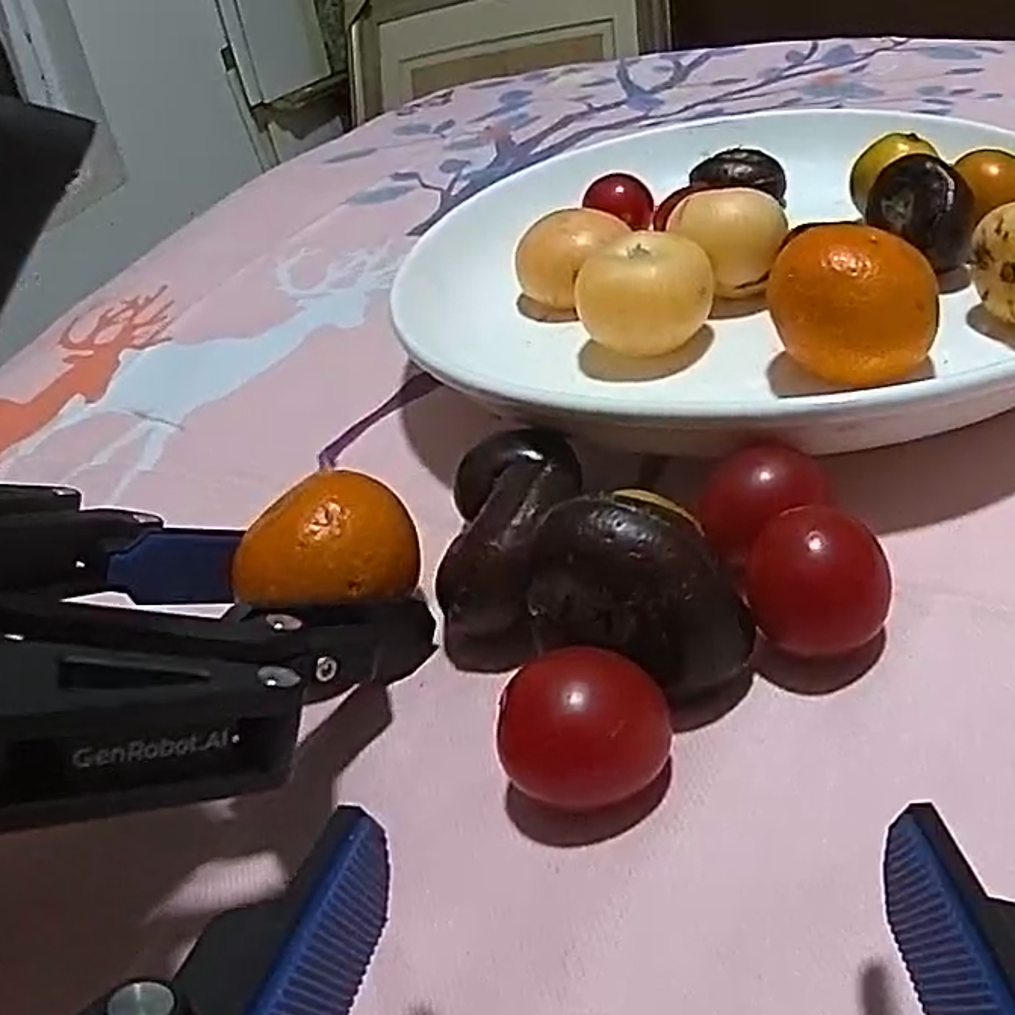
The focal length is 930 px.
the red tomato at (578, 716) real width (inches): 1.2
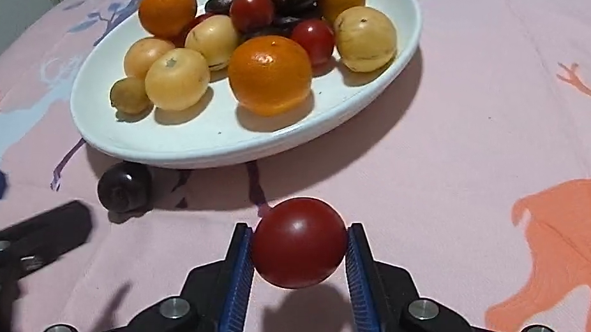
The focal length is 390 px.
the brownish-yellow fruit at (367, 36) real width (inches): 1.4
